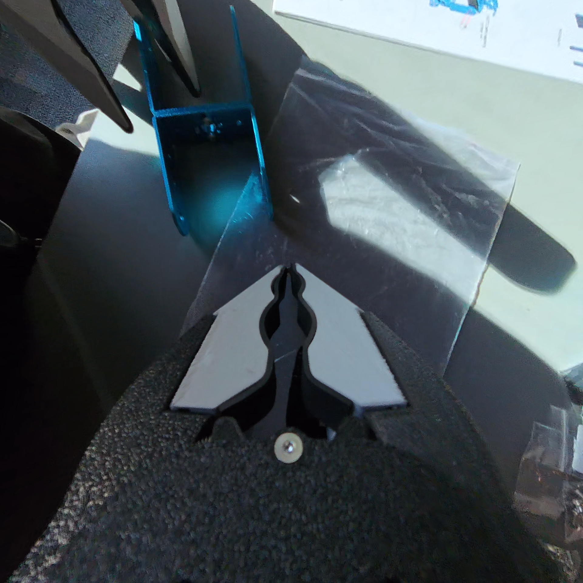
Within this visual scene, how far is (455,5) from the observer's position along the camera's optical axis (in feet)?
0.593

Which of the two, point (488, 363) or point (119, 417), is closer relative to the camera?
point (119, 417)

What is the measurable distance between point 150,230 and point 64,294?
0.064 meters

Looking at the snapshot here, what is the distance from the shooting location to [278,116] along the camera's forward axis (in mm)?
168

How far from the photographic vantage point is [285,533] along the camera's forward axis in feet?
0.133

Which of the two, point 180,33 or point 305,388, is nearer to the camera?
point 305,388

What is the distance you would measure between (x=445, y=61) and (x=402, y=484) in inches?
10.31

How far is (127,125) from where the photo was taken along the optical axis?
138 mm

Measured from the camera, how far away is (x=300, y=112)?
0.555 feet

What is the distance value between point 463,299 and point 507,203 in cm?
7.9

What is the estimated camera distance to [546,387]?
17.8cm

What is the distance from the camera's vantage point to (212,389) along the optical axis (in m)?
0.067

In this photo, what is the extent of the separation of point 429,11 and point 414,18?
0.52 inches

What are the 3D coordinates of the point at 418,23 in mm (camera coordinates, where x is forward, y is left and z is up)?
(178, -93, 195)

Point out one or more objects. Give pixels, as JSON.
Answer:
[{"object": "clear plastic bag", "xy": [394, 221]}]

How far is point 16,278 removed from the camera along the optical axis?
0.149m

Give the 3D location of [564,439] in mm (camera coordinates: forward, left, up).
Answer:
(177, -197, -107)

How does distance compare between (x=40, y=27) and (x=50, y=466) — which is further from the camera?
(x=50, y=466)
